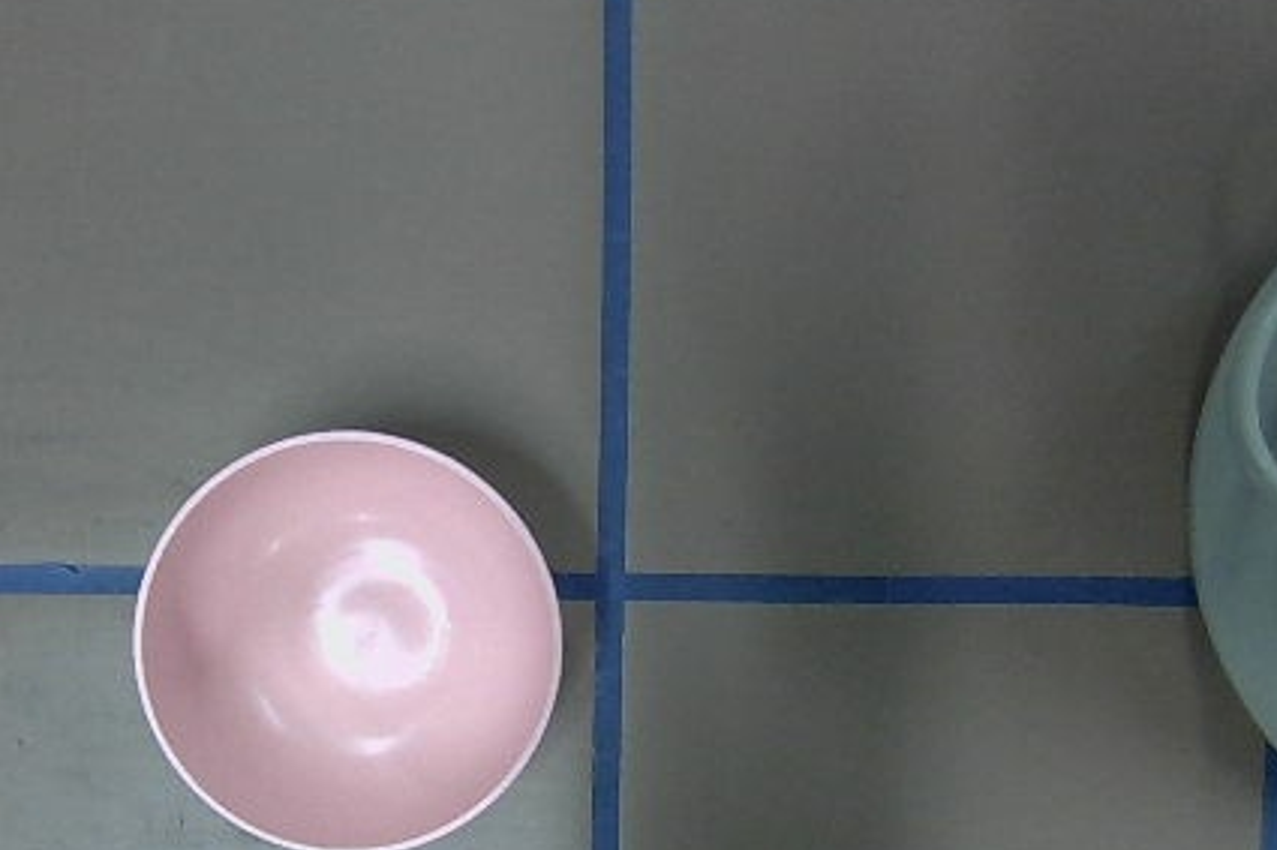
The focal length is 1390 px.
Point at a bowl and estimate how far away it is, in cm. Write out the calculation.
Pixel: (347, 644)
Edges: (133, 644), (560, 644)
Apparent span = 560 - 133 = 427 px
Physical span ≈ 13.5 cm
Depth = focal length × physical span / apparent span = 1390 × 13.5 / 427 = 43.9 cm
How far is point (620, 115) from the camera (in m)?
0.480
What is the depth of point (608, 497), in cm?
49.0
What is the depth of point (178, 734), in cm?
44.6
